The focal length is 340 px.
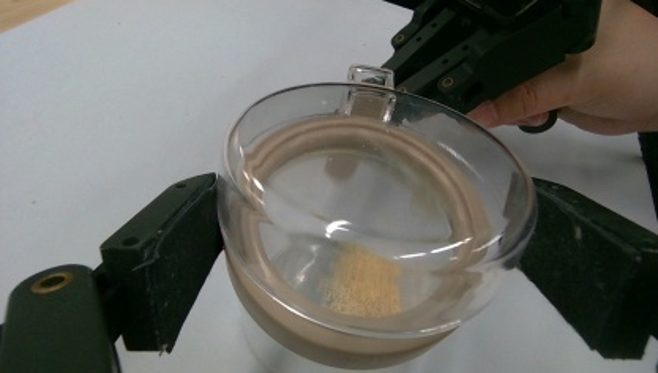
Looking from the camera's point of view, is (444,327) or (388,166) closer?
(444,327)

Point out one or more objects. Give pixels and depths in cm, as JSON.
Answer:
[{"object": "little pale grain", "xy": [362, 283], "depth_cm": 7.8}, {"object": "jar", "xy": [373, 210], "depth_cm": 9.1}]

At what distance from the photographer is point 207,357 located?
0.155 meters

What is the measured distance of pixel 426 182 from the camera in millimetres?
97

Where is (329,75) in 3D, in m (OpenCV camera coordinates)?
(0.000, -0.094, 0.291)

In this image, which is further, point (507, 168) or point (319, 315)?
point (507, 168)

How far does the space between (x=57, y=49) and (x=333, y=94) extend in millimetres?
273

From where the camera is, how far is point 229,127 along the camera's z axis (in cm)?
24.0

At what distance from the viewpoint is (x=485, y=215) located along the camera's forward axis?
0.090 m

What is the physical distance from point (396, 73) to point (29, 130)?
0.229 meters

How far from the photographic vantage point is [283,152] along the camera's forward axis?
0.095 meters

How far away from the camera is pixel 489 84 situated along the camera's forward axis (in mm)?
151

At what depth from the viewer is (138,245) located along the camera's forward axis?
6.5 cm

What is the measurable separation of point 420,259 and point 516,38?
11.4 cm

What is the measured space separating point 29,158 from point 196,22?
18.0 cm

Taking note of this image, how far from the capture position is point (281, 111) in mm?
102

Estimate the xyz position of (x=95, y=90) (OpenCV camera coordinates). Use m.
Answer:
(-0.167, -0.068, 0.243)
